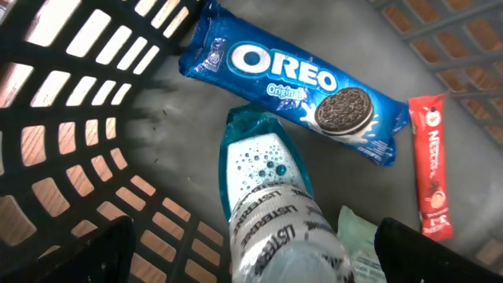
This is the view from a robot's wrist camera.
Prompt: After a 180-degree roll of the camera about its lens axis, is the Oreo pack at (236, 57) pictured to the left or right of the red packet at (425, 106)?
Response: Right.

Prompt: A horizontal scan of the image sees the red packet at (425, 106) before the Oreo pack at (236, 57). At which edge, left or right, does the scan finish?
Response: Left.

